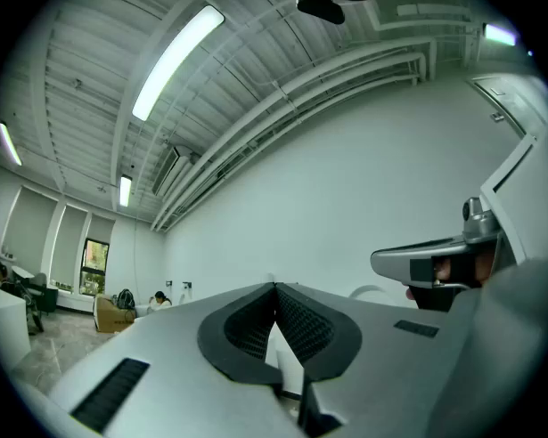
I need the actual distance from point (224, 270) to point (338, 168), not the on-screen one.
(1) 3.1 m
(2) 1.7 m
(2)

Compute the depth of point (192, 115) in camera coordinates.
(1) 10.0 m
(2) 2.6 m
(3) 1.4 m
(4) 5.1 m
(3)

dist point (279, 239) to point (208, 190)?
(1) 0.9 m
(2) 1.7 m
(2)

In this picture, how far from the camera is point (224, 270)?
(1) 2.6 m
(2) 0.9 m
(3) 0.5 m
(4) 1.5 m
(4)

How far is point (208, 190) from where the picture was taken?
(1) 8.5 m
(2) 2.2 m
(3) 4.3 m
(2)

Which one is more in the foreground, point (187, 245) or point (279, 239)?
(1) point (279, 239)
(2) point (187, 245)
(1)

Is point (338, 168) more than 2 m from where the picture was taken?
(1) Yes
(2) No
(2)

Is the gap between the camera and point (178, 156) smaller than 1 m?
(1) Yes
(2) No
(2)

